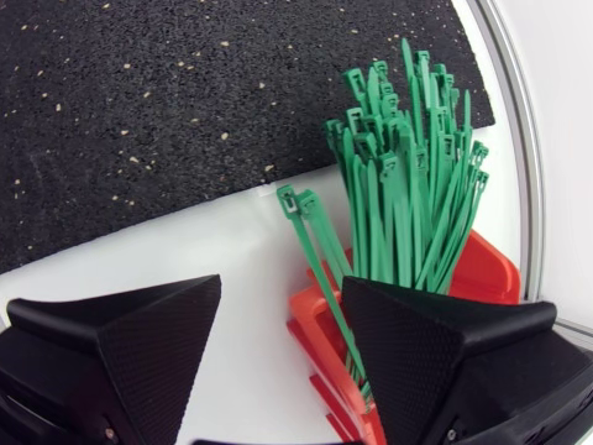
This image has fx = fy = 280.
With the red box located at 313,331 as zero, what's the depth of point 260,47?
Around 3.8 cm
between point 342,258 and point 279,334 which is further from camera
Point 279,334
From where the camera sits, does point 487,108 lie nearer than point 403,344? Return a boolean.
False
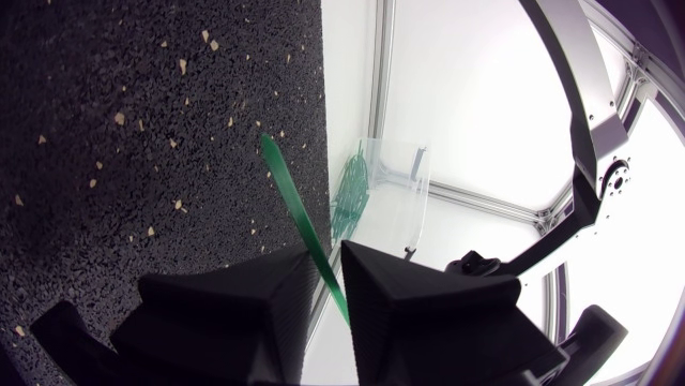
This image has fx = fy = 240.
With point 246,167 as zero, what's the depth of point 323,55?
Around 9.0 cm
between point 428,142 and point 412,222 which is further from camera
Point 428,142
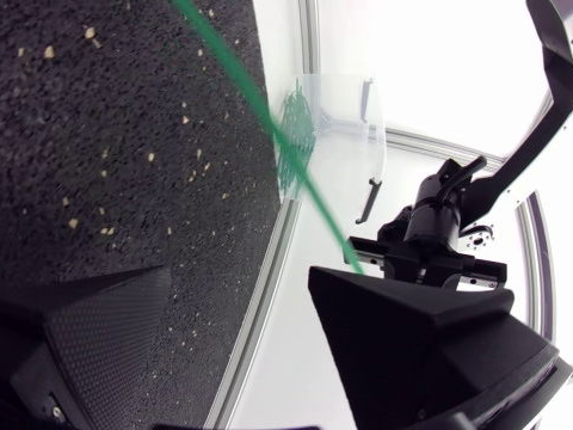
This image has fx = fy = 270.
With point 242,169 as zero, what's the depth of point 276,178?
Around 16.9 cm
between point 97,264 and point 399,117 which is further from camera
Point 399,117
